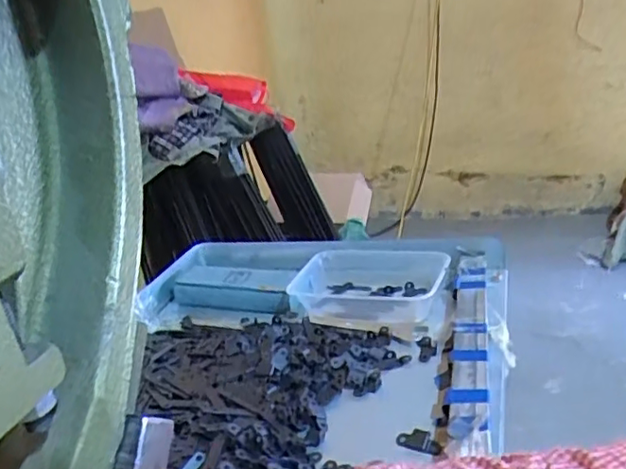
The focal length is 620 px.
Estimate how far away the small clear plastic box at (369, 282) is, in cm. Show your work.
Edges: (289, 283), (441, 286)
Physical span: about 17.2 cm
Span in pixels = sqrt((441 - 289)^2 + (286 - 283)^2) = 152 px
Depth = focal length * physical span / span in pixels = 620 * 17.2 / 152 = 70.2 cm
